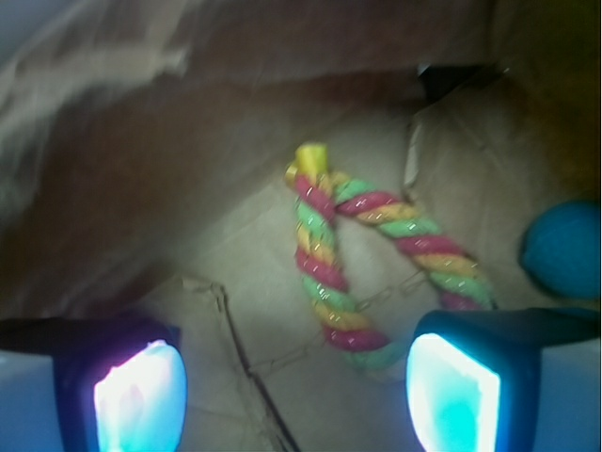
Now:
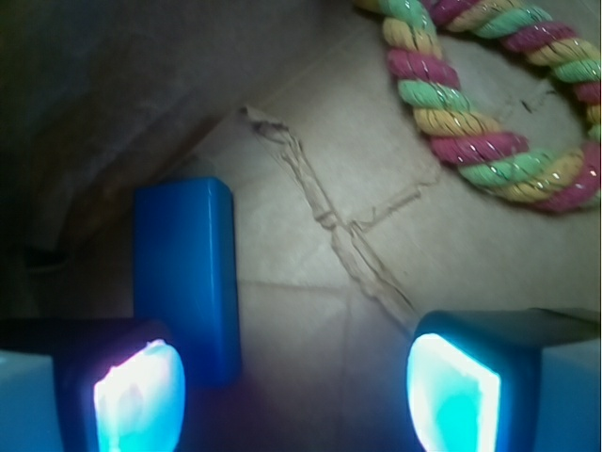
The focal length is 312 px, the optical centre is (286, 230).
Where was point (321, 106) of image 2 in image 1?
[246, 268]
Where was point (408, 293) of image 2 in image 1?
[288, 427]
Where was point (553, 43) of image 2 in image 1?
[430, 255]
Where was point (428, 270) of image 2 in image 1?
[304, 413]
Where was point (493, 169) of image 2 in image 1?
[352, 358]
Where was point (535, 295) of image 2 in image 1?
[377, 440]
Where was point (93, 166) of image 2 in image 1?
[64, 301]
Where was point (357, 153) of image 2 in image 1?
[267, 314]
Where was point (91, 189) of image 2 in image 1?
[63, 317]
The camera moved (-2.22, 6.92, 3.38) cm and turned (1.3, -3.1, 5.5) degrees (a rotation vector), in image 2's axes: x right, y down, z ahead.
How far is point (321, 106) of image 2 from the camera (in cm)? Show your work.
Match in image 1: (246, 268)
Lens distortion: small
With the camera's turn undone = (246, 268) rotated by (-1.3, 3.1, -5.5) degrees = (267, 278)
Parallax in y = 278 - 106 = 172 px
Pixels from centre = 278 - 230 = 48 px
Depth = (focal length * move down - pixels from centre * move ahead) / parallax = (312 * 6.92 - 48 * 3.38) / 172 = (2159.04 - 162.24) / 172 = 1996.8 / 172 = 11.6 cm
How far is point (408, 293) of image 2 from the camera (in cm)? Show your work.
Match in image 1: (288, 427)
Lens distortion: too large to triangulate
Depth by eye ~ 9.7 cm
